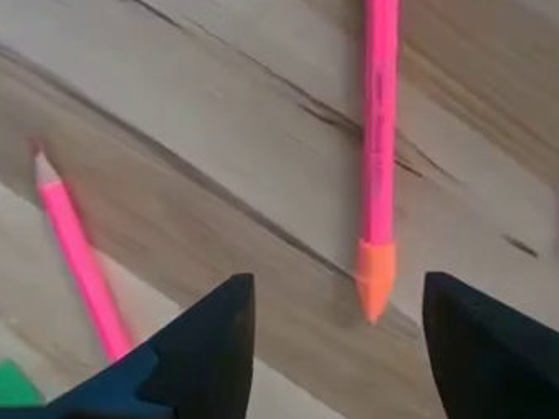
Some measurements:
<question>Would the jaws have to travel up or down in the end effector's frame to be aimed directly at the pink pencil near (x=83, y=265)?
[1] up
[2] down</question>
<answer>[2]</answer>
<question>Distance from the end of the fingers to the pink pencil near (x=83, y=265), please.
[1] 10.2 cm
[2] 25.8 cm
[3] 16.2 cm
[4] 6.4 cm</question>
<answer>[1]</answer>
